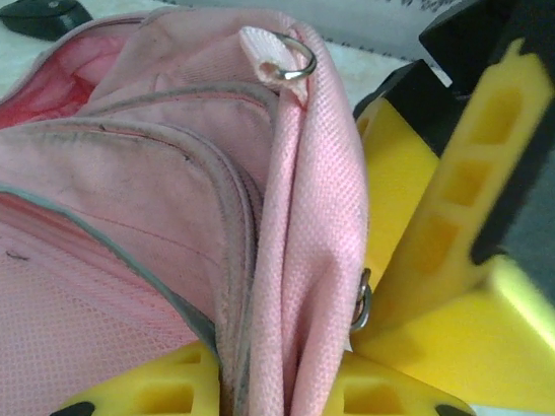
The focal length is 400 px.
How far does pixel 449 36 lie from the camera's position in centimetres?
11.2

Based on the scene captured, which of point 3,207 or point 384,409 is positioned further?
point 3,207

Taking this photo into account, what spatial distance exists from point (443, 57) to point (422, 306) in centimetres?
8.4

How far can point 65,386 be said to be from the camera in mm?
138

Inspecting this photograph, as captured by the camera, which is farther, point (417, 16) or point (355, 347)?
point (417, 16)

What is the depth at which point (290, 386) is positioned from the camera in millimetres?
65

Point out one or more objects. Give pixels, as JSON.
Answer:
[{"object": "metal zip ring", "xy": [292, 61]}]

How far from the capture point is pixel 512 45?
0.07 meters

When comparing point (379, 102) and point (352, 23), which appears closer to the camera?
point (379, 102)

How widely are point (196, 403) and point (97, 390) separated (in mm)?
18

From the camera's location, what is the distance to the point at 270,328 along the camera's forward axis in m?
0.06

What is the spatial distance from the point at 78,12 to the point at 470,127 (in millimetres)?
468

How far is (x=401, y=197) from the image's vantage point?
0.13 meters

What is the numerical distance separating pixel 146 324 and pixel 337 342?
111 millimetres

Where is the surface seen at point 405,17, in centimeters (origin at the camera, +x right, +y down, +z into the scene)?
(16.6, -24.8, 53.0)

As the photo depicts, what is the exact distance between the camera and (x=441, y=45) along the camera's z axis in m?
0.12

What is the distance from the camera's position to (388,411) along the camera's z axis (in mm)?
68

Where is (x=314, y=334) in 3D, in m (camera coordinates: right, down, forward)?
(0.006, 0.020, 0.064)
